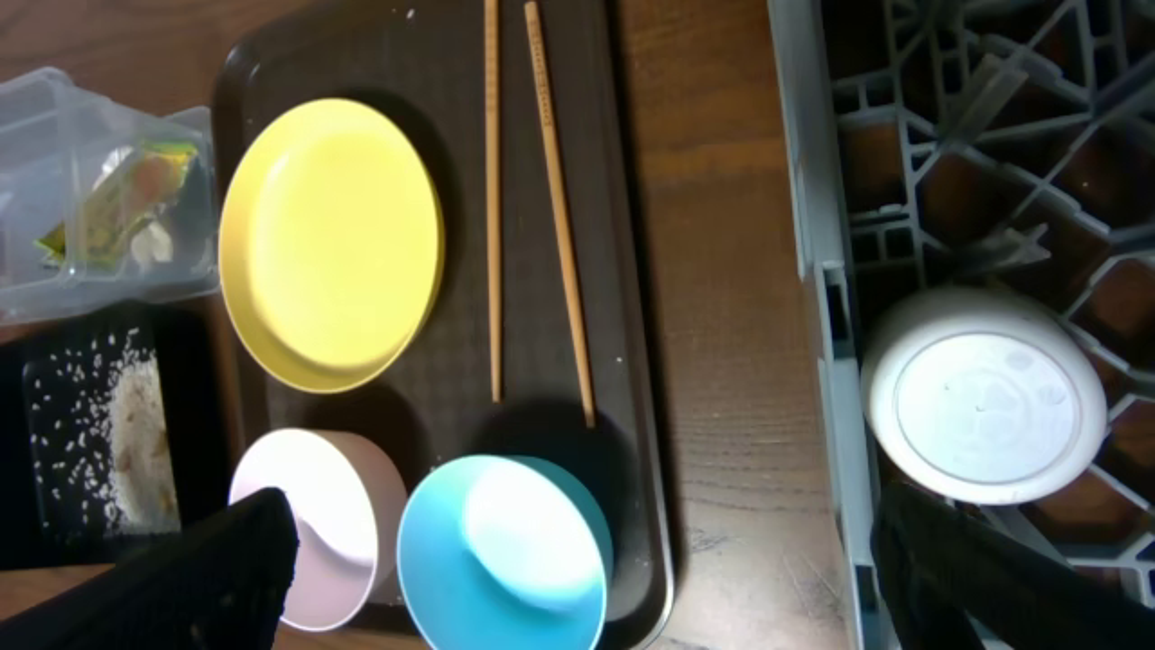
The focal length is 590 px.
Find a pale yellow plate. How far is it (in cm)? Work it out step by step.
Location: (331, 219)
Edges: (332, 100), (332, 390)
Apparent size = 390 - 100 = 290 px
True size: about 18.3 cm
Depth = focal length * true size / apparent size = 590 * 18.3 / 290 = 37.2 cm
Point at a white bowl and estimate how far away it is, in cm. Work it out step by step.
Location: (331, 470)
Edges: (288, 430), (365, 600)
Apparent size = sqrt((365 - 288)^2 + (600 - 430)^2) = 187 px
True size: about 11.5 cm
Depth = focal length * true size / apparent size = 590 * 11.5 / 187 = 36.3 cm
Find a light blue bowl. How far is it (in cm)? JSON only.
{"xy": [502, 538], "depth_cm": 34.2}
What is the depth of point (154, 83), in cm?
45.9
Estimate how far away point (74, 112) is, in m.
0.34
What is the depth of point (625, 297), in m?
0.31
